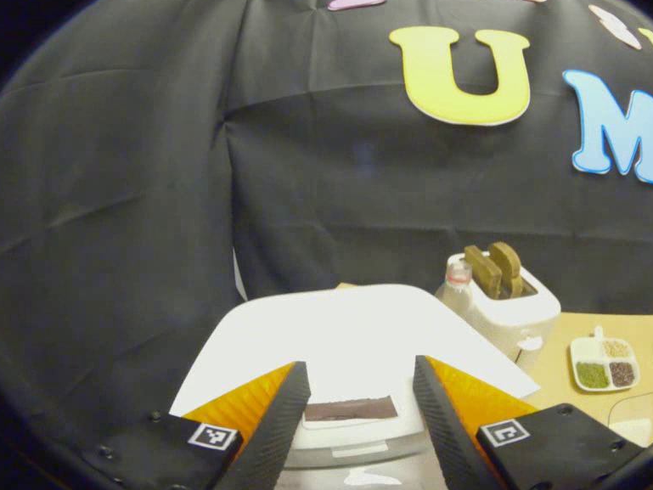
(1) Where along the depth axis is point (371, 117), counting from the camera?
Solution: 0.584 m
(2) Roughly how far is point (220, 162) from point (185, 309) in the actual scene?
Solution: 0.515 m
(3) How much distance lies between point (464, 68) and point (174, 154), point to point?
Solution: 0.781 m
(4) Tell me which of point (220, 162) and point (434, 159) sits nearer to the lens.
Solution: point (434, 159)
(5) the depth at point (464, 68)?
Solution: 0.439 m
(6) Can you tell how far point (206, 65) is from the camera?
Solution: 0.620 m
